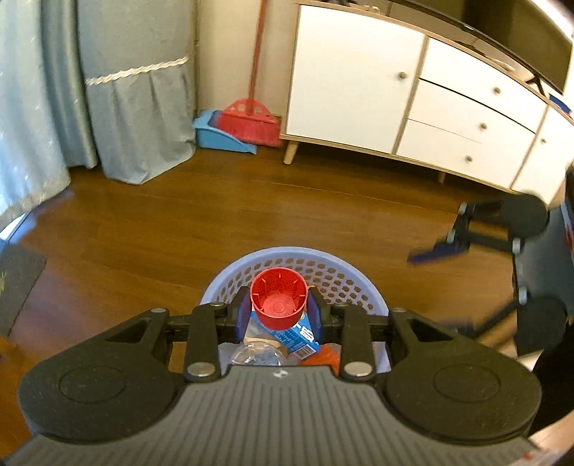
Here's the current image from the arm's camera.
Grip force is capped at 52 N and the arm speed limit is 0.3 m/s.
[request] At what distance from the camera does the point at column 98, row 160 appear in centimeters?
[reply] 82.3 centimeters
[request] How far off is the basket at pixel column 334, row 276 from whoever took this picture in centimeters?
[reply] 38.2 centimeters
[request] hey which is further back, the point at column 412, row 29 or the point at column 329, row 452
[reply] The point at column 412, row 29
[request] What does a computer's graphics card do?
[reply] It processes and renders images for display on a screen.
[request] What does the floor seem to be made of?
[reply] The floor seems to be made of wood.
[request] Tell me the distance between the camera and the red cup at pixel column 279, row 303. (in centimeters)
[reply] 16.8 centimeters
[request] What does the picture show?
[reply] A black two-fingered gripper holds a red round object above a pale container of items on a brown wooden floor, with white cabinets and a curtain behind.
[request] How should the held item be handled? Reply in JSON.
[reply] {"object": "red round item", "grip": "gentle, from both sides", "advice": "keep it steady and avoid squeezing too hard"}
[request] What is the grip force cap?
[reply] The grip force is capped at 52 N.
